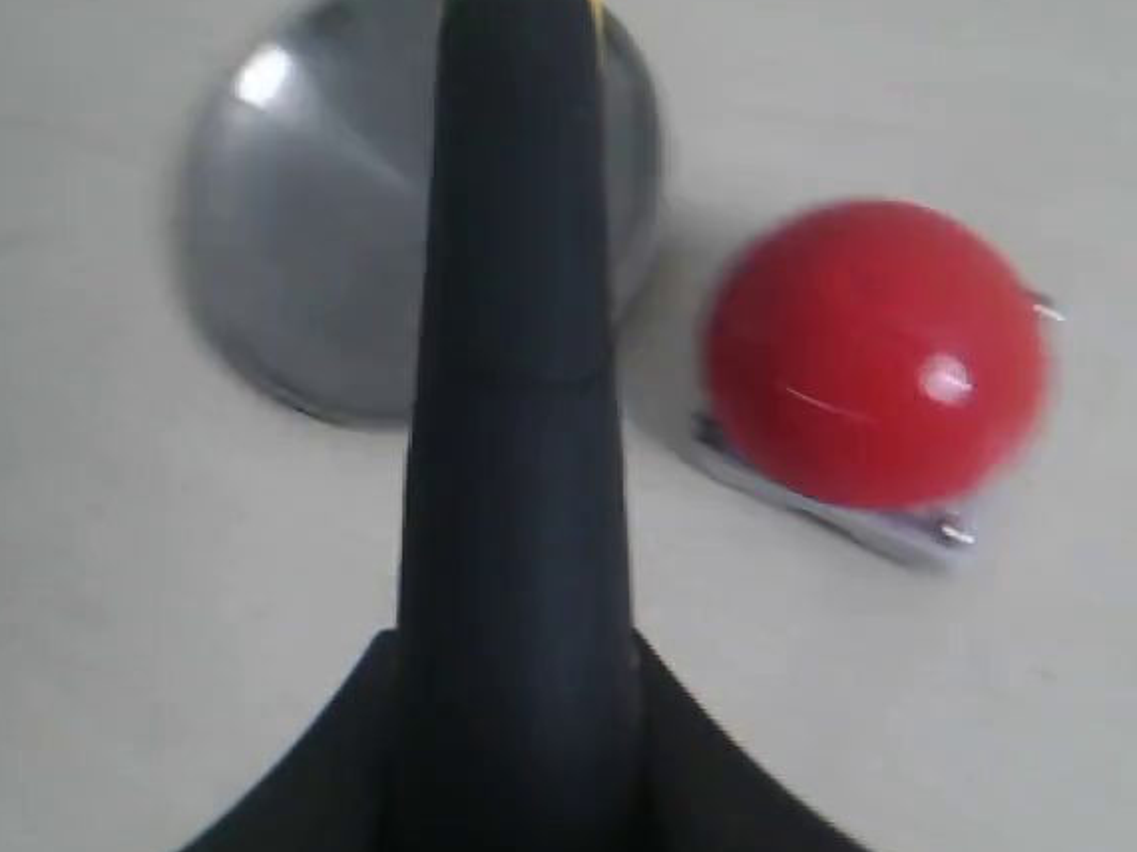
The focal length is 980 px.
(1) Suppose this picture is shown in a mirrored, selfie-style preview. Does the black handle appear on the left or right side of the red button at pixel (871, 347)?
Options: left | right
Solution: right
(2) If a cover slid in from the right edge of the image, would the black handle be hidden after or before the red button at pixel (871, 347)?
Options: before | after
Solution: after
